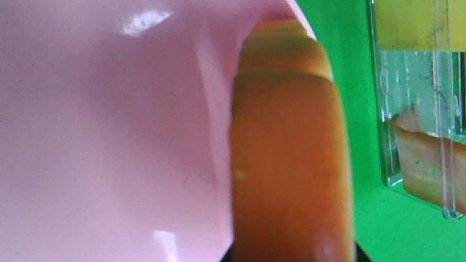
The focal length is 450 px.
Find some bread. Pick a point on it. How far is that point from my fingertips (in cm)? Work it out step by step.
Where the fingertips would meet: pixel (290, 261), depth ≈ 12.1 cm
Bread: pixel (291, 168), depth ≈ 6.6 cm
Ahead = object depth − fingertip depth = 6.6 − 12.1 = -5.5 cm
Right of the fingertips ≈ 0.0 cm
Down from the fingertips ≈ -2.8 cm
Total distance = √(ahead² + right² + down²) = √((-5.5)² + 0.0² + (-2.8)²) = 6.2 cm
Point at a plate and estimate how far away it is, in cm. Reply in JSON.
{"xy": [122, 36], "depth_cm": 16.0}
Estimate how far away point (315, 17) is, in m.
0.231
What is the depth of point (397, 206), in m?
0.313
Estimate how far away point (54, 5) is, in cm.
14.4
